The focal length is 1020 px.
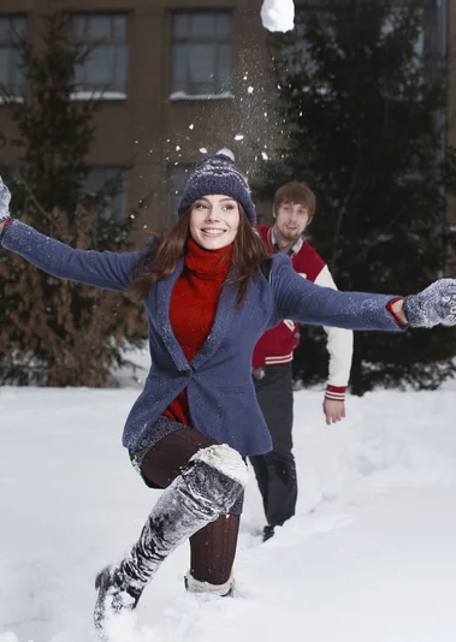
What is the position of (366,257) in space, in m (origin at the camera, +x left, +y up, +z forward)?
(-1.34, 0.61, 9.93)

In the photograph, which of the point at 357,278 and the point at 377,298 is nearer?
the point at 377,298

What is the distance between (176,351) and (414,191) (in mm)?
7507

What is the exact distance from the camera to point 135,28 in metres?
19.5

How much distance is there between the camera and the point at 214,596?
306cm

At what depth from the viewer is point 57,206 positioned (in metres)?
9.39

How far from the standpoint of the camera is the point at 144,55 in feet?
64.3

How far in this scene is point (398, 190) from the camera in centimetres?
1003

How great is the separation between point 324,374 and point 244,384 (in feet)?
23.4

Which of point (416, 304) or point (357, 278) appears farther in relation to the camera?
point (357, 278)

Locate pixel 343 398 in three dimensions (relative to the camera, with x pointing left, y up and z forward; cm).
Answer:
(-50, -33, 439)

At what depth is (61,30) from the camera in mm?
10805

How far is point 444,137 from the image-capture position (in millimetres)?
10367

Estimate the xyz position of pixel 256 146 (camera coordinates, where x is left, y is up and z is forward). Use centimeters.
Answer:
(-23, 142, 830)

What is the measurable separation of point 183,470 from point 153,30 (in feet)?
57.9

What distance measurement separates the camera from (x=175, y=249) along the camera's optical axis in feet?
9.82

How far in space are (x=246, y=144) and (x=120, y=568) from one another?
17.5 feet

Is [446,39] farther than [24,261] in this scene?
Yes

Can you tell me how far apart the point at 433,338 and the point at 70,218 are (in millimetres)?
3750

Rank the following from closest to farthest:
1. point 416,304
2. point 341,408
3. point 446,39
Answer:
point 416,304
point 341,408
point 446,39

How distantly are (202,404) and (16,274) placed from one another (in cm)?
685

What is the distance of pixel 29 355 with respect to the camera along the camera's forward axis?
9.89 meters

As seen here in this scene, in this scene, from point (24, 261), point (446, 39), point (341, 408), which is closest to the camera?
point (341, 408)
